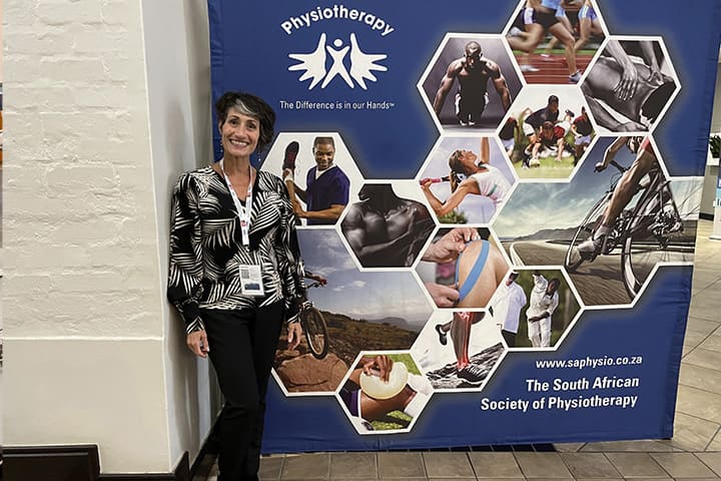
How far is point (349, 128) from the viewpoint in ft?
6.87

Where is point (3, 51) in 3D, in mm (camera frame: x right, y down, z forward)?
(-1057, -559, 1622)

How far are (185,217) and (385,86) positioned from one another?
2.91 ft

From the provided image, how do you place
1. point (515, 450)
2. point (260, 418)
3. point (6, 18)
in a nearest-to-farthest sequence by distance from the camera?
point (6, 18) < point (260, 418) < point (515, 450)

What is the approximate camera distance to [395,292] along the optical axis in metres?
2.18

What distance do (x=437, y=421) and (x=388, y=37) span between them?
5.10 feet

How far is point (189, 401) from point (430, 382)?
95cm

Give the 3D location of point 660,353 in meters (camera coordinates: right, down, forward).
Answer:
(1.28, 0.48, 2.33)

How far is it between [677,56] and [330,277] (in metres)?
1.62

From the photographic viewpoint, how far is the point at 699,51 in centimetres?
216

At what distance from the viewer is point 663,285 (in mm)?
2289

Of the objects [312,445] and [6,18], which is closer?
[6,18]

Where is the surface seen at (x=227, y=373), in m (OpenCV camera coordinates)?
(-0.44, 0.44, 1.83)

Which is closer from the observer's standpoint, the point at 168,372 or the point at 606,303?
the point at 168,372

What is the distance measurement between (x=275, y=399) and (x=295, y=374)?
5.3 inches

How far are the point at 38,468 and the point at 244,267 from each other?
0.95 meters

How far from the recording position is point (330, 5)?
202cm

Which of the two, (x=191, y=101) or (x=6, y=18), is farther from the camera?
(x=191, y=101)

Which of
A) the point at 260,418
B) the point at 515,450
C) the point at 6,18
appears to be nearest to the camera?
the point at 6,18

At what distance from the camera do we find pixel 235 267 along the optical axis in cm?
181

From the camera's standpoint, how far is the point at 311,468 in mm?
2203

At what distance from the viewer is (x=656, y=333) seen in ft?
7.59

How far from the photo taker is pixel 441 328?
2.22 meters
